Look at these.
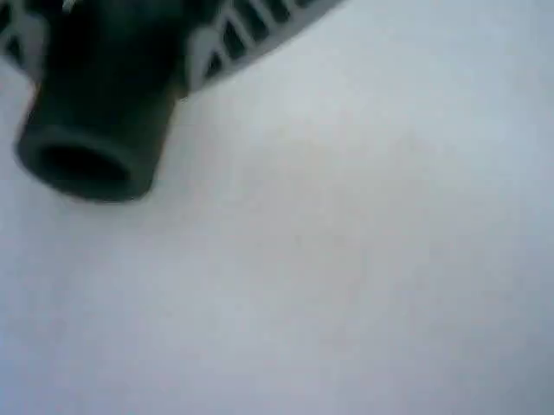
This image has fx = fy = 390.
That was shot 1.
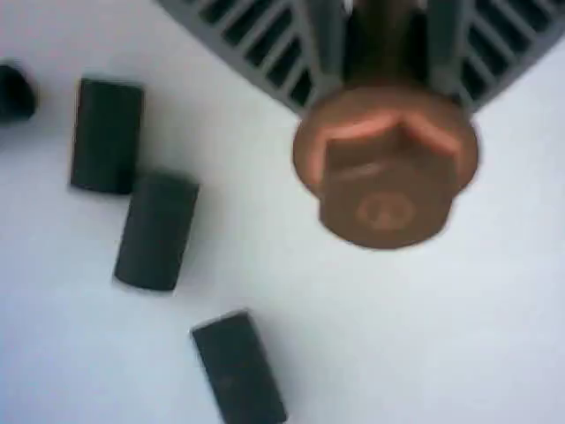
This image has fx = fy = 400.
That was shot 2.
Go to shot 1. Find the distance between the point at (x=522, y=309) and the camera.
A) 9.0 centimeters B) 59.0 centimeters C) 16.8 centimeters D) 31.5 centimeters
C)
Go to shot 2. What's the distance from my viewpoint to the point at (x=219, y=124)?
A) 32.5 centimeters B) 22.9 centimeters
B)
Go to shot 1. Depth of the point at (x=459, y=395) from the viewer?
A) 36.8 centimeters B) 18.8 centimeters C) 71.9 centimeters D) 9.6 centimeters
B)
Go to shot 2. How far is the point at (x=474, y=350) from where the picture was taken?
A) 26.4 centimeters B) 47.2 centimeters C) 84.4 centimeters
A)
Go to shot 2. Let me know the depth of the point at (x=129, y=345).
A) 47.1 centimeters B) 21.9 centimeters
B)
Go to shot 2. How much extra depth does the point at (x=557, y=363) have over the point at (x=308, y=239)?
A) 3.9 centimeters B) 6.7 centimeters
A)
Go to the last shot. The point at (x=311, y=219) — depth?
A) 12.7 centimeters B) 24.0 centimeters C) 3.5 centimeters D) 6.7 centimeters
B)
